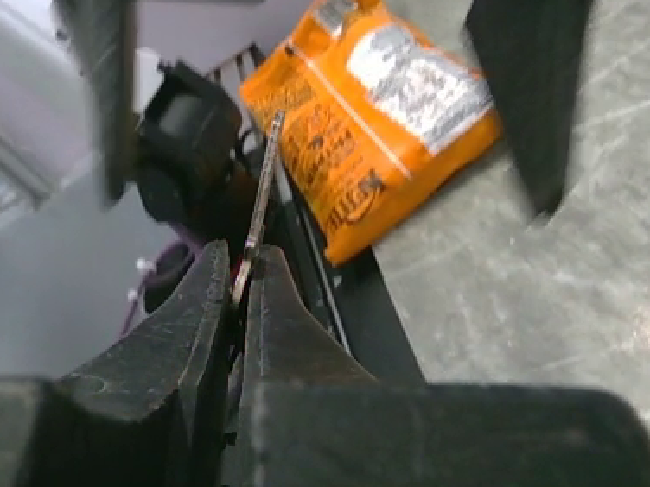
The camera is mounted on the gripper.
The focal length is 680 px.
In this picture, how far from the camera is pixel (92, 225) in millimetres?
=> about 678 millimetres
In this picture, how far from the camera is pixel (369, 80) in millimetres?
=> about 513 millimetres
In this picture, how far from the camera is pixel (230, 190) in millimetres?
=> about 486 millimetres
